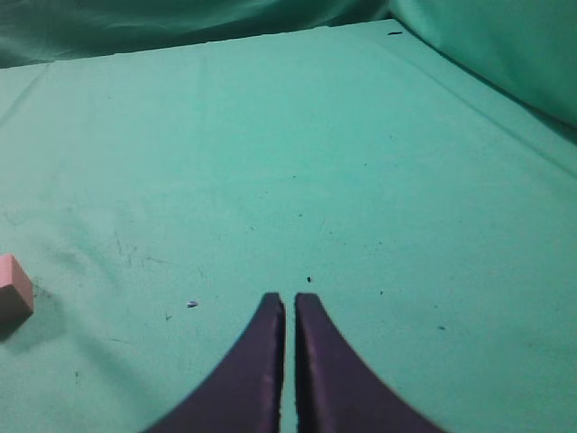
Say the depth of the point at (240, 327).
~24.4 cm
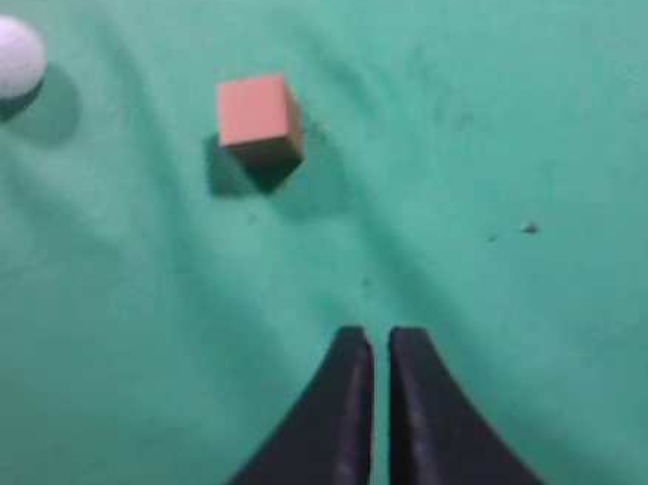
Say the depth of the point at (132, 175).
~32.2 cm
